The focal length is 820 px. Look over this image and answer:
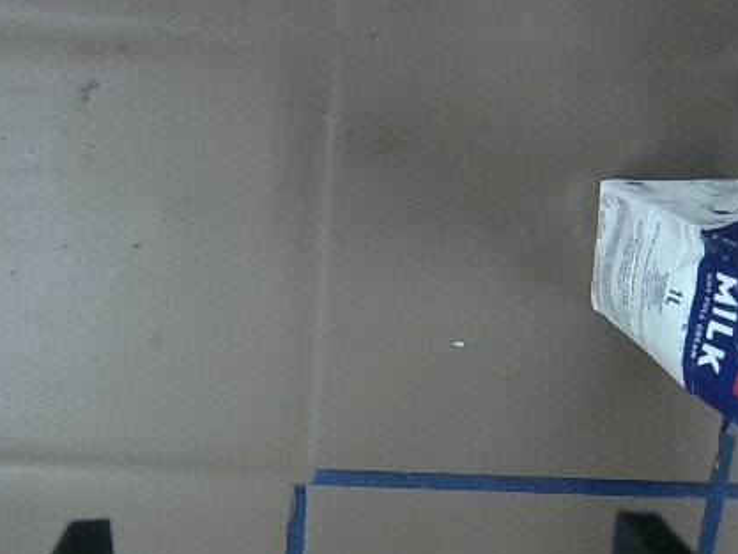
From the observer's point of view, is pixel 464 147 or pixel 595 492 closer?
pixel 464 147

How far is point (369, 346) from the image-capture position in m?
0.44

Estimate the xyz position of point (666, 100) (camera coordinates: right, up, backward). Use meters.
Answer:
(0.148, 0.089, -0.422)

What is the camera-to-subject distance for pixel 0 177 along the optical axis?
0.40 m

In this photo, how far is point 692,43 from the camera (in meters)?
0.41

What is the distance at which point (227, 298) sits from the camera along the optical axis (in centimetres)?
42.7

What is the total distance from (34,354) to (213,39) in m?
0.19

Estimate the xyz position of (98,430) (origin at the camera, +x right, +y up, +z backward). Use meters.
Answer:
(-0.147, -0.084, -0.439)

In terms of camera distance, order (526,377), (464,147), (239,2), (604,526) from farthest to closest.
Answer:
1. (604,526)
2. (526,377)
3. (464,147)
4. (239,2)

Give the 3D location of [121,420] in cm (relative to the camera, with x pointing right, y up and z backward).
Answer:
(-13.4, -7.8, -43.9)

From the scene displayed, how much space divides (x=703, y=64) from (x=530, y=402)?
195mm

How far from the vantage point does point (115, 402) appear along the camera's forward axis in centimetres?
43.6

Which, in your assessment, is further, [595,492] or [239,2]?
[595,492]

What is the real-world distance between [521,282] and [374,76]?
13.3 cm

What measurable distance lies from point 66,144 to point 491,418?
0.27m

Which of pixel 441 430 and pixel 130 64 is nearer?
pixel 130 64

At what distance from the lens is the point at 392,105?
1.338 feet

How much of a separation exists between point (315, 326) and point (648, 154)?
7.54 inches

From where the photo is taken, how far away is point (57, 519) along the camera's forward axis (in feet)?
1.48

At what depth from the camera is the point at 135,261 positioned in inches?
16.38

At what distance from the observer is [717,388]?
325 millimetres

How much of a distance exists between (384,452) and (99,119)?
9.21 inches

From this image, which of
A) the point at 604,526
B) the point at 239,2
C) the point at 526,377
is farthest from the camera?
the point at 604,526
